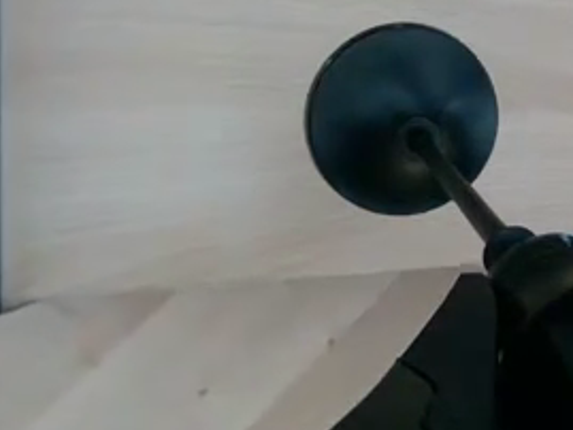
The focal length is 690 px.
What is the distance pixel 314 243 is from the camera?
0.318m

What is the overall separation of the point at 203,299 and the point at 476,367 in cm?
39.1

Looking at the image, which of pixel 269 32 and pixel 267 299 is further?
pixel 267 299

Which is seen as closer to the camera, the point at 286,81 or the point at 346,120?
the point at 346,120

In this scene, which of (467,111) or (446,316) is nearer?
(446,316)

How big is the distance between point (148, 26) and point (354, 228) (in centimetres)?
12.7

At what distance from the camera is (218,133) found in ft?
1.034

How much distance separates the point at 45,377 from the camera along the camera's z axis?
44.0cm

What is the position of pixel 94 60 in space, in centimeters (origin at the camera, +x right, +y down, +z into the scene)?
(-7.9, -6.5, 30.9)

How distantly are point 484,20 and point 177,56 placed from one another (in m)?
0.152

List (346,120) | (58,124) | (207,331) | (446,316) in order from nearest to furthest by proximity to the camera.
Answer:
(446,316)
(346,120)
(58,124)
(207,331)

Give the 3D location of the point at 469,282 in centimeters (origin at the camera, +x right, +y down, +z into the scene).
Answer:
(2.7, 1.0, 9.8)

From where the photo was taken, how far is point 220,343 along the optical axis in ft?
1.492

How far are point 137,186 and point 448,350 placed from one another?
0.247 metres

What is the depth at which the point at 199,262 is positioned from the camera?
31.1 cm

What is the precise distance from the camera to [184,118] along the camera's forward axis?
31.3 cm

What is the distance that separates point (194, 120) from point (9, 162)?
7.3 centimetres

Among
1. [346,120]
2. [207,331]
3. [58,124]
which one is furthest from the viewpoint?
[207,331]

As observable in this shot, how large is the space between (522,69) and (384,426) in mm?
315

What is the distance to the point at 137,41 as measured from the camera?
0.312 meters

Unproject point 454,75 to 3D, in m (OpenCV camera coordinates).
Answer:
(0.044, -0.036, 0.175)

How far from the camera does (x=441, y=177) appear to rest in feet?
0.513

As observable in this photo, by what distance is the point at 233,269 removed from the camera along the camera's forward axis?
1.026ft
